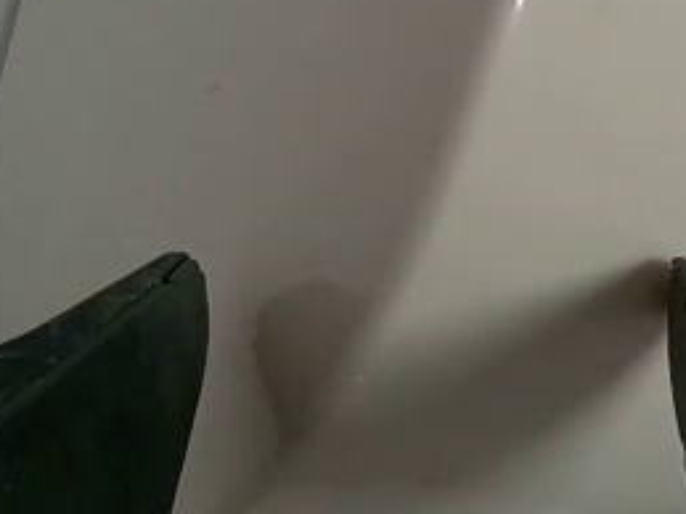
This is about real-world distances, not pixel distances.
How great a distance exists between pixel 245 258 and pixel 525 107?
0.053 metres

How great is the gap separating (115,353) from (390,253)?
36 mm

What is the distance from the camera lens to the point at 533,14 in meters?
0.124

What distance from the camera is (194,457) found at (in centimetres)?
16.4

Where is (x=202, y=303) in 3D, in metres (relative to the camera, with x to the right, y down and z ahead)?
(-0.019, 0.006, 0.153)

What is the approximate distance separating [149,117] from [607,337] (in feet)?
0.323

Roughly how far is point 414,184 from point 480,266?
1.4 centimetres

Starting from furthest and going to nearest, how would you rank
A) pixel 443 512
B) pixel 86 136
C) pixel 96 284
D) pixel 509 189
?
1. pixel 86 136
2. pixel 96 284
3. pixel 443 512
4. pixel 509 189

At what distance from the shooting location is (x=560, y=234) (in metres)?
0.137

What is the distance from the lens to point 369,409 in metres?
0.142

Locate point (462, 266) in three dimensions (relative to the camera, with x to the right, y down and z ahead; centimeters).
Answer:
(1.5, 0.1, 13.3)

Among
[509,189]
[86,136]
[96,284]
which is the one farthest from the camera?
[86,136]

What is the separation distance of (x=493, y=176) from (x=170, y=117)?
82 mm

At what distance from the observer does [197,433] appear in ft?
0.537

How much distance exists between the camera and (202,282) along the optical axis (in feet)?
0.501

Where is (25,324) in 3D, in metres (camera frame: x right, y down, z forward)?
(-0.068, 0.014, 0.236)

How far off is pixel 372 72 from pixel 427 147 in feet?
0.059

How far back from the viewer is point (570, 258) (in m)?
0.139

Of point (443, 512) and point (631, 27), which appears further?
point (443, 512)

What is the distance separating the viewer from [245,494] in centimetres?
15.2

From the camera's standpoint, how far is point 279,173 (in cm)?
15.7

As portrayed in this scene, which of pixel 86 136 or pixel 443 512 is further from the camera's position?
pixel 86 136
